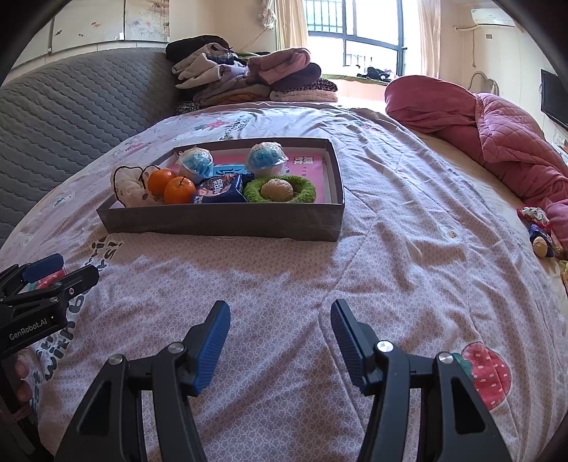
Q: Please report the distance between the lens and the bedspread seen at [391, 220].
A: 200 mm
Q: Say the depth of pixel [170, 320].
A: 132 mm
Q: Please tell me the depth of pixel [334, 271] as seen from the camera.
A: 164 mm
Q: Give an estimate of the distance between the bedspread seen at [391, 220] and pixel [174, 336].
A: 215 mm
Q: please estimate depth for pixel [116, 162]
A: 439 mm
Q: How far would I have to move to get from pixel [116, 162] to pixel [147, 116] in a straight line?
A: 681 mm
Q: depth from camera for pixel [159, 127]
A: 681 mm
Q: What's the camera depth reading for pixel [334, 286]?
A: 153 mm
